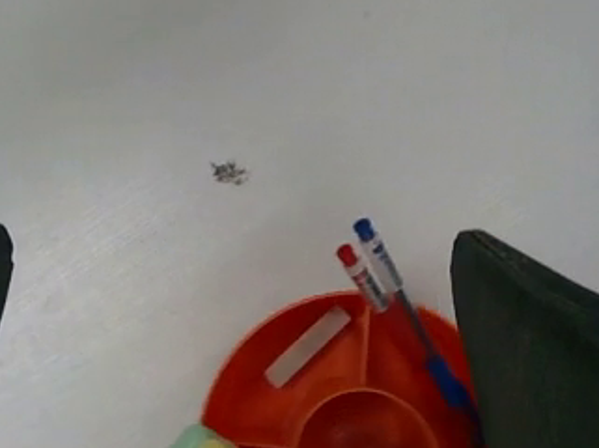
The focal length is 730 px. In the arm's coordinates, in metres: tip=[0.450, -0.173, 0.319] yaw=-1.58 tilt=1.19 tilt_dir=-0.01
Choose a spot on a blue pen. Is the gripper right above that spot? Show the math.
Blue pen: at (445, 379)
Where the gripper would land: (245, 324)
Offset right in the picture ≈ 0.095 m
Offset up in the picture ≈ -0.025 m
Picture right, in the arm's axes = (cos(yaw), sin(yaw)) = (cos(-1.58), sin(-1.58)) = (-0.009, -1.000)
Picture up, in the arm's axes = (-sin(yaw), cos(yaw)) = (1.000, -0.009)
Move = offset right · picture right + offset up · picture up = 0.095 · (-0.009, -1.000) + (-0.025) · (1.000, -0.009) = (-0.026, -0.095) m
New position = tip + move = (0.450, -0.173) + (-0.026, -0.095) = (0.424, -0.268) m
Distance to move = √((-0.026)² + (-0.095)²) = 0.098 m
Lined up (within 0.02 m)? 0.098 ≥ 0.02, so no
